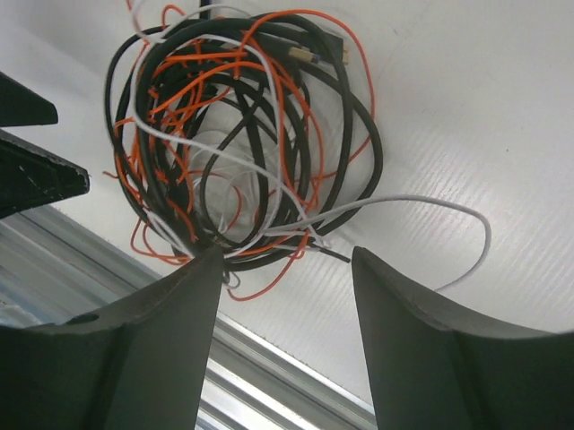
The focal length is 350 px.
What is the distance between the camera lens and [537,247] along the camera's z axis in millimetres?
209

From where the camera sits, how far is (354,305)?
0.242 m

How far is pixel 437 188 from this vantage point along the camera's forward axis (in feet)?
0.709

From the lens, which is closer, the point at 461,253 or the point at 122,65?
the point at 461,253

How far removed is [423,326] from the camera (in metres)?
0.072

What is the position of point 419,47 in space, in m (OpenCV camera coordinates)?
(0.077, -0.101, 0.204)

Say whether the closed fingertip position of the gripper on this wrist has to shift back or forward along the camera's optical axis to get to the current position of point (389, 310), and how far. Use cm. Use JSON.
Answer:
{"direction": "back", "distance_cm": 5.5}

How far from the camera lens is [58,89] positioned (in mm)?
263

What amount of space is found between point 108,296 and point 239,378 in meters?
0.128

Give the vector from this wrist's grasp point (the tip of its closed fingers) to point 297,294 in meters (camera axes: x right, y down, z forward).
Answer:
(0.008, 0.036, 0.101)

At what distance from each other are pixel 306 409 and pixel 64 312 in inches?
8.76

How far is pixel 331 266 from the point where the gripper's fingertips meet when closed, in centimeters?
9.8

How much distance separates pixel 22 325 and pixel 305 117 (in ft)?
1.047

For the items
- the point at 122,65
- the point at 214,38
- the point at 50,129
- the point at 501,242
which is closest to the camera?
the point at 214,38

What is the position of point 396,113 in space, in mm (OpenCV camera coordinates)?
(67, -65, 213)

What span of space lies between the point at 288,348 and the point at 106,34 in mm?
262

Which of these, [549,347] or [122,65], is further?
[122,65]

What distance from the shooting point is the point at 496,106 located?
201mm

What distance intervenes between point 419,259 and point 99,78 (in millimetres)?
259

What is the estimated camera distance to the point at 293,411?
0.269 m

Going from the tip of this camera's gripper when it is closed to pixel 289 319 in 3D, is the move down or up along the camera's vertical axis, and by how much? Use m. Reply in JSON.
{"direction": "down", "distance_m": 0.056}

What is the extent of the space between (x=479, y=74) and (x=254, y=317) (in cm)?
21.7

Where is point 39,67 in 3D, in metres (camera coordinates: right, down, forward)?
(-0.188, -0.115, 0.263)

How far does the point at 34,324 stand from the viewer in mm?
313

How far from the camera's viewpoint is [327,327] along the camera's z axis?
250 millimetres

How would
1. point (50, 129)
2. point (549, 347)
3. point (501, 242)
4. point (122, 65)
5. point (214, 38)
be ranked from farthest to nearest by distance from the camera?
point (50, 129) > point (122, 65) > point (501, 242) > point (214, 38) > point (549, 347)

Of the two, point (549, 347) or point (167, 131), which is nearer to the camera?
point (549, 347)
